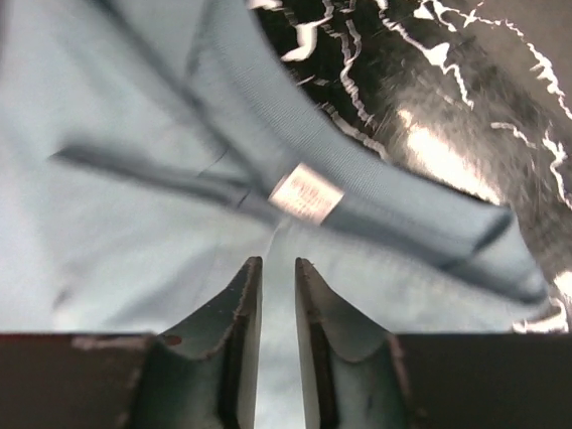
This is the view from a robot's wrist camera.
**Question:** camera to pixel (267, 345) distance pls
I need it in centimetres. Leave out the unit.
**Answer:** 22.2

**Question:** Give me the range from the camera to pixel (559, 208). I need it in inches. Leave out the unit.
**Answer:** 6.5

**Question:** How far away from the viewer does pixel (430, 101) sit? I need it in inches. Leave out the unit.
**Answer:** 6.0

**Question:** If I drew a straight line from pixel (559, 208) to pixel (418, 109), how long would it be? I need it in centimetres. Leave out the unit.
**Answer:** 7.4

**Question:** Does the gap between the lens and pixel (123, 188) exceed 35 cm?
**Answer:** no

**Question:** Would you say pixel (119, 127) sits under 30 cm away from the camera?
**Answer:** yes

